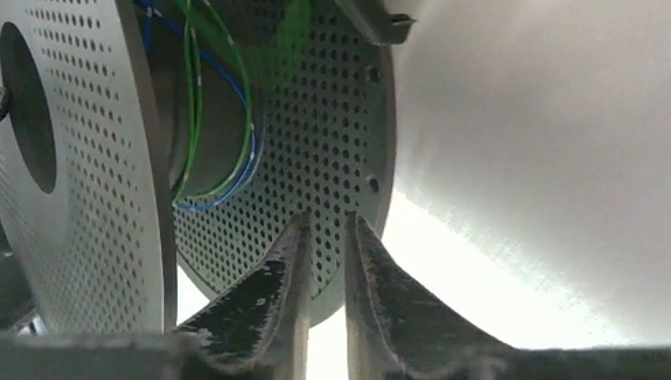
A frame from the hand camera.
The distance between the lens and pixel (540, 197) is 12.4 centimeters.
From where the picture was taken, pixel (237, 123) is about 20.3 centimeters away.
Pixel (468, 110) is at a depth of 13.3 centimeters.
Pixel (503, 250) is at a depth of 13.6 centimeters.
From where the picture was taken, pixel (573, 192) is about 11.8 centimeters away.
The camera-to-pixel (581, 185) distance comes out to 11.7 centimeters.
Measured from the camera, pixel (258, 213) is 21.4 centimeters away.
